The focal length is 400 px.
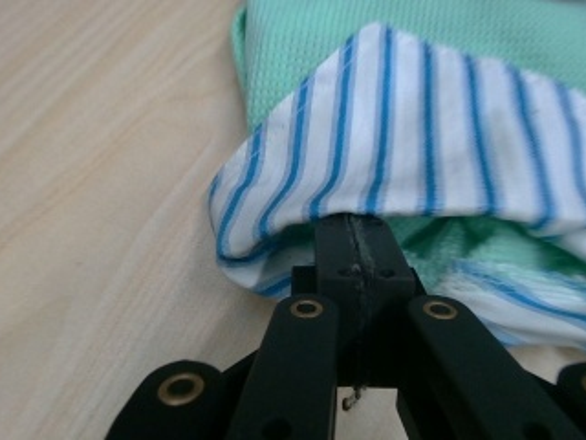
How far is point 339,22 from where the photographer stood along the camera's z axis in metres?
0.13

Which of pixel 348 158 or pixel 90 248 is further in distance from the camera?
pixel 90 248

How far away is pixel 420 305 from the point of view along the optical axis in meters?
0.07

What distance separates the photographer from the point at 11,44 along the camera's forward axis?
16.7 centimetres

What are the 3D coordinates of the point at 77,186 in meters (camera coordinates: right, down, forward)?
(-0.075, -0.012, 0.142)

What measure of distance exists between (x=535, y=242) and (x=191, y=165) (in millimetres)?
113

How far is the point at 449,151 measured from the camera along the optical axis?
98mm

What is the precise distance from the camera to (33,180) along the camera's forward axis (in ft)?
0.47

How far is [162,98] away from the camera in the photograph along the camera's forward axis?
15.7 cm

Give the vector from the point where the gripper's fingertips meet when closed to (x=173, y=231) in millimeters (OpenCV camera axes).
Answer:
(-56, -4, 23)

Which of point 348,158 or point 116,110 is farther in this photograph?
point 116,110

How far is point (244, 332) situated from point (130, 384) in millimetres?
35

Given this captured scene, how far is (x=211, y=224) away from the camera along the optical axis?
0.14m

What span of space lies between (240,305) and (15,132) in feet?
0.35

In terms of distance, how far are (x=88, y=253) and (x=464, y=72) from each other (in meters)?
0.13

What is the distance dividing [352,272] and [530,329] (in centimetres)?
5.1

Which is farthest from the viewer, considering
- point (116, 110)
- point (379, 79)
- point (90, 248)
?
point (116, 110)

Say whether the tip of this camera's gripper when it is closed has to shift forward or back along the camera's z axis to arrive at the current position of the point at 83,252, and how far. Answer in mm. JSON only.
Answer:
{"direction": "forward", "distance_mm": 20}

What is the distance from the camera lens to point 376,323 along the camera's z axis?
0.08 metres

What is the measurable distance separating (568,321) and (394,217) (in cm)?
4.9

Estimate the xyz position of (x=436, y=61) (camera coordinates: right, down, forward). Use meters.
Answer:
(0.042, -0.046, 0.114)

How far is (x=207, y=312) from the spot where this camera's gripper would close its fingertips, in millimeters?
49

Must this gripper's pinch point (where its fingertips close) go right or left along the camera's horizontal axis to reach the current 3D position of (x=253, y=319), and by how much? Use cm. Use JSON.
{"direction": "left", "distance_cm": 2.7}

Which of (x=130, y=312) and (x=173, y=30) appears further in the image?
(x=173, y=30)

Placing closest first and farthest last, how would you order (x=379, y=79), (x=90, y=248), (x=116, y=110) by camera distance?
1. (x=379, y=79)
2. (x=90, y=248)
3. (x=116, y=110)

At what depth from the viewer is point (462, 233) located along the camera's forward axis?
0.326 ft

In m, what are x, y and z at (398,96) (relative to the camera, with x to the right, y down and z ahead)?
(0.029, -0.034, 0.109)
